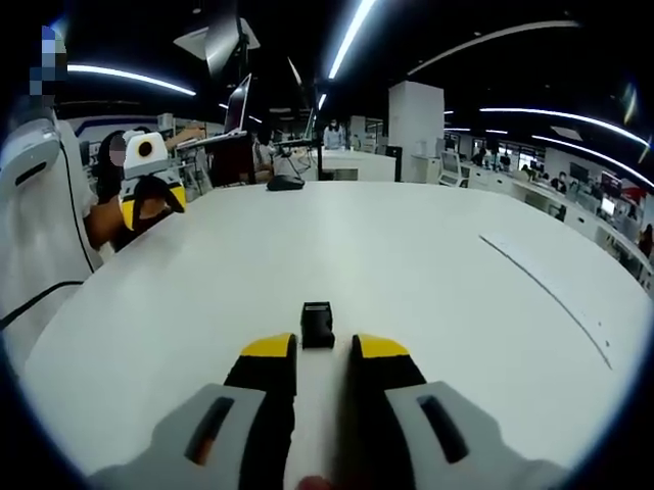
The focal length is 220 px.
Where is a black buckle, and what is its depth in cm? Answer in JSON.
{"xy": [319, 325], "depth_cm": 12.2}
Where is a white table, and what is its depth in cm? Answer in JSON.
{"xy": [429, 265], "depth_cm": 20.3}
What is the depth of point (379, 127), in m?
5.069
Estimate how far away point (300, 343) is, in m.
0.124
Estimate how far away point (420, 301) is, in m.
0.157
